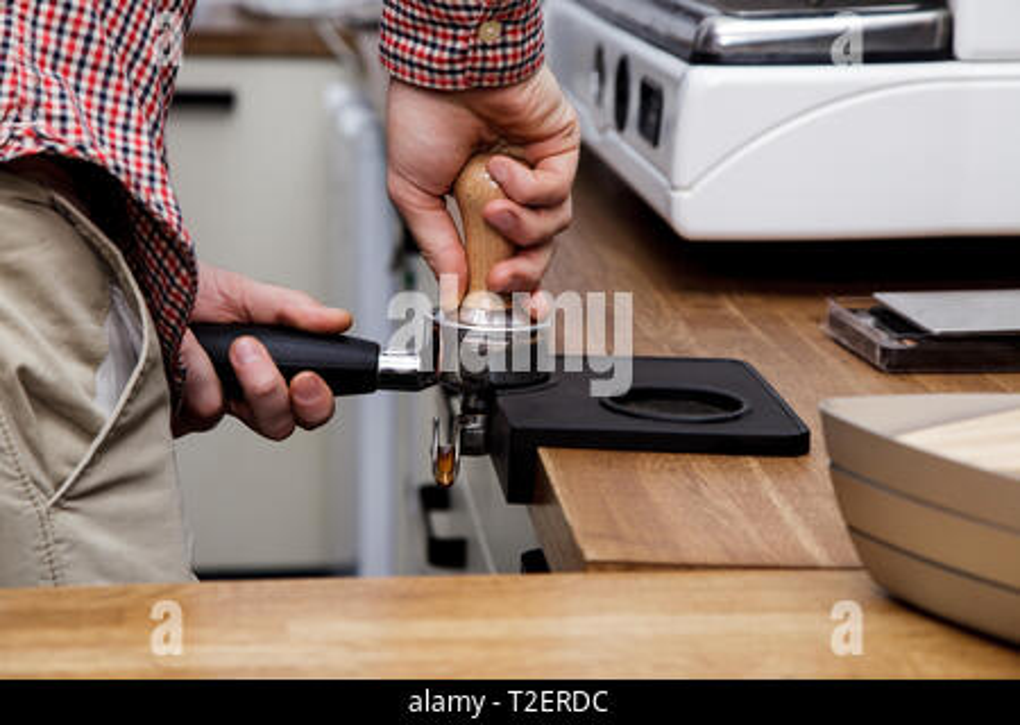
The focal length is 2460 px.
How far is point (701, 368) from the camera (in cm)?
131.5
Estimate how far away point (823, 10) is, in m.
1.469
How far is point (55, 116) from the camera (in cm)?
117.0
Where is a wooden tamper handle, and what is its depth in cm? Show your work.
Position in the image: (481, 239)
Opposite edges: (477, 155), (483, 318)
Span in the image = √((483 - 477)² + (318 - 155)²) = 163 px
Real span ≈ 8.7 cm
Distance from the camera = focal length · real span / span in the image = 2460 · 8.7 / 163 = 131.3 cm
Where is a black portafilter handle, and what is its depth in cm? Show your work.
Position in the image: (295, 356)
Opposite edges: (198, 340), (377, 368)
Span in the image = √((377 - 198)² + (368 - 340)²) = 181 px
Real span ≈ 9.5 cm
Distance from the camera = focal length · real span / span in the image = 2460 · 9.5 / 181 = 129.1 cm
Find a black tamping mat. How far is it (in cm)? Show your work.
Position in the image: (642, 415)
Opposite edges: (490, 429), (787, 406)
Span in the image = √((787 - 490)² + (429 - 406)²) = 298 px
Real span ≈ 15.0 cm
Distance from the camera = focal length · real span / span in the image = 2460 · 15.0 / 298 = 123.8 cm
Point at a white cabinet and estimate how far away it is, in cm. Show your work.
Position in the image: (282, 243)
Opposite edges: (255, 62), (277, 569)
Span in the image = √((277 - 255)² + (569 - 62)²) = 507 px
Real span ≈ 63.2 cm
Distance from the camera = focal length · real span / span in the image = 2460 · 63.2 / 507 = 306.7 cm
